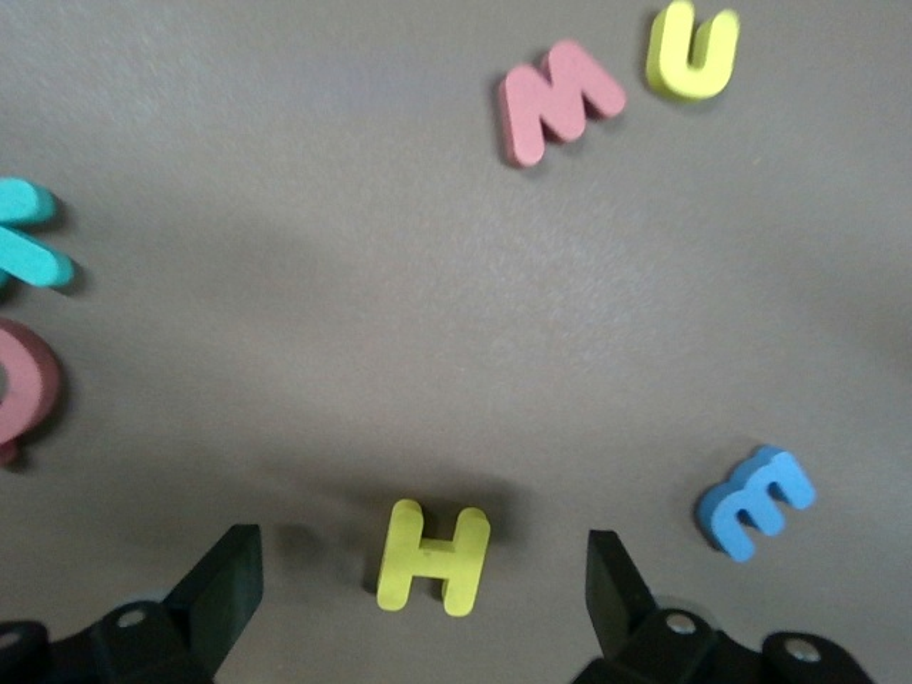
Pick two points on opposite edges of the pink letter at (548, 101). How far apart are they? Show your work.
True size ≈ 3.2 cm
Opposite edges: (505, 127), (602, 69)
Apparent size = √((602 − 505)² + (127 − 69)²) = 113 px
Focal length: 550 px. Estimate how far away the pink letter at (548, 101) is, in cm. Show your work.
Depth = focal length × true size ÷ apparent size = 550 × 3.2 ÷ 113 = 15.6 cm
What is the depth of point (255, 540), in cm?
14.5
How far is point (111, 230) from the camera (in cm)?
13.8
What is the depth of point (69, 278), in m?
0.136
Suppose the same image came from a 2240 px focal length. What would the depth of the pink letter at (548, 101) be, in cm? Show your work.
Depth = focal length × true size ÷ apparent size = 2240 × 3.2 ÷ 113 = 63.4 cm
